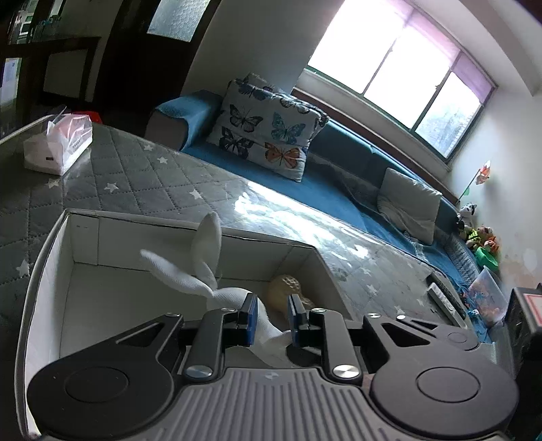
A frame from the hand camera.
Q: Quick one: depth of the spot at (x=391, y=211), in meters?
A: 1.74 meters
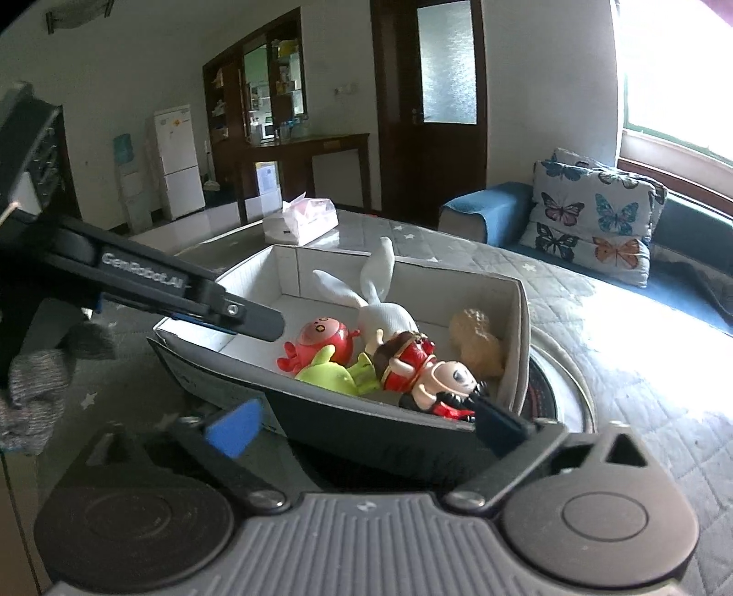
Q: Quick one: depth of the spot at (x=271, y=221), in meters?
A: 0.58 meters
